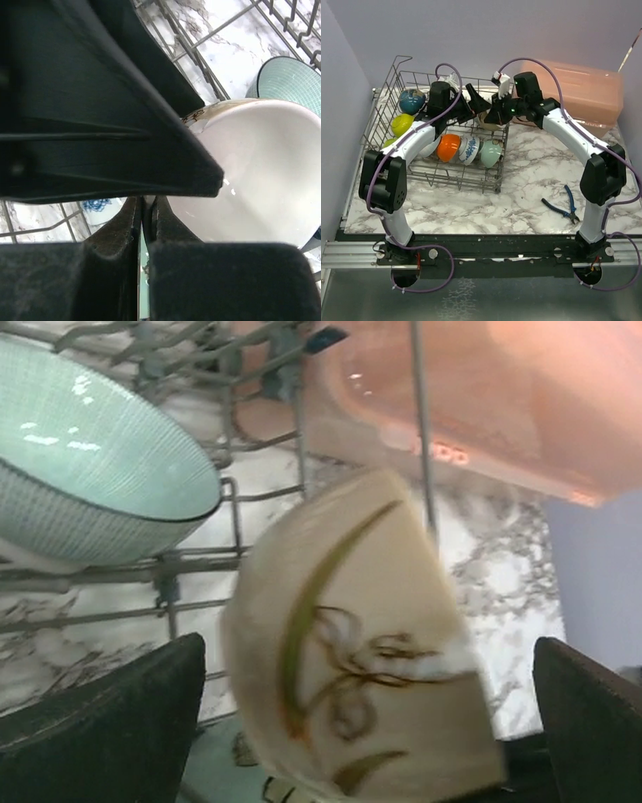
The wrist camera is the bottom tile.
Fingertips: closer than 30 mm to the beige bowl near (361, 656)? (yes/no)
Yes.

